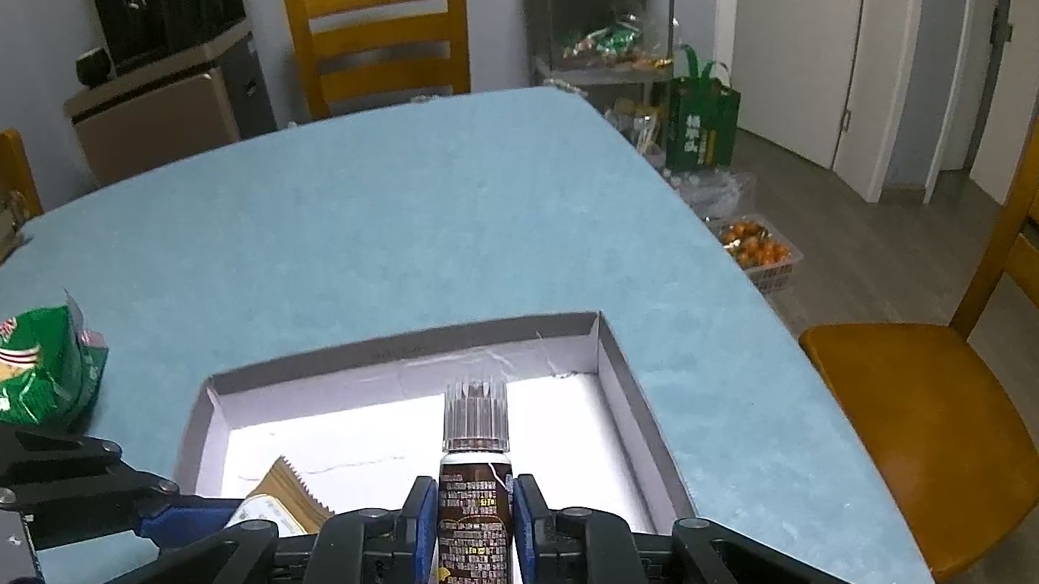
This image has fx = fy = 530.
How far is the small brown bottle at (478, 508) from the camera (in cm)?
12.3
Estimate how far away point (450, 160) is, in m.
0.432
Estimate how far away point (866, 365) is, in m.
0.634
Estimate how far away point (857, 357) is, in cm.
64.8
